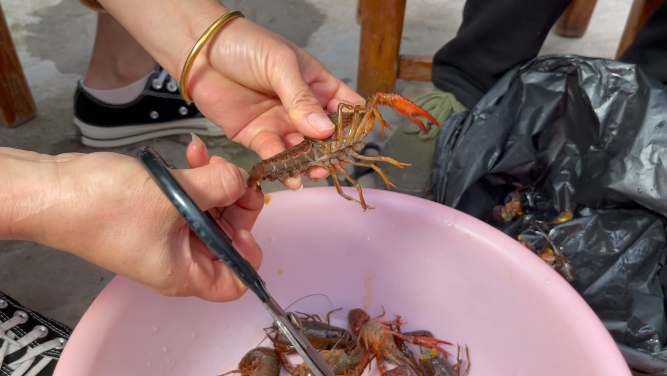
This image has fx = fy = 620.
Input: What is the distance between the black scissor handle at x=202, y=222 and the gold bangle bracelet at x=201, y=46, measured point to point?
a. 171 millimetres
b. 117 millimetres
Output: a.
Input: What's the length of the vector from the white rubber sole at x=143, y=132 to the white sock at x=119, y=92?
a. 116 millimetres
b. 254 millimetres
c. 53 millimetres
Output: c.
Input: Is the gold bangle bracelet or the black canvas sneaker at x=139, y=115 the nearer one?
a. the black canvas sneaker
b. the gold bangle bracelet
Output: b.
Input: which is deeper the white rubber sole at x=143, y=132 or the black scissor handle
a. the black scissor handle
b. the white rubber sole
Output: b.
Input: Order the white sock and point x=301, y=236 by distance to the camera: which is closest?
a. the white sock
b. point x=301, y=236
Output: b.
